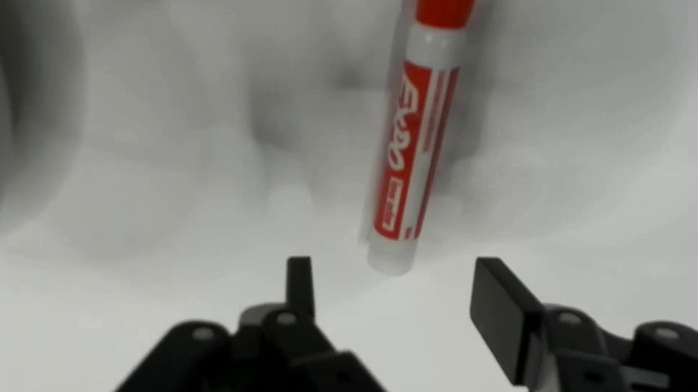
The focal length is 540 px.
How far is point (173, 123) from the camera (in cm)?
19.4
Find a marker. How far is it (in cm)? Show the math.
Position in the image: (424, 87)
Endpoints: (393, 109), (445, 122)
Size in the image = √((445 - 393)² + (122 - 109)²) = 54 px
Actual size ≈ 1.7 cm
Depth = focal length × actual size / size in the image = 540 × 1.7 / 54 = 17.0 cm
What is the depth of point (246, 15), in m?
0.17
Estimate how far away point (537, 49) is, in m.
0.17
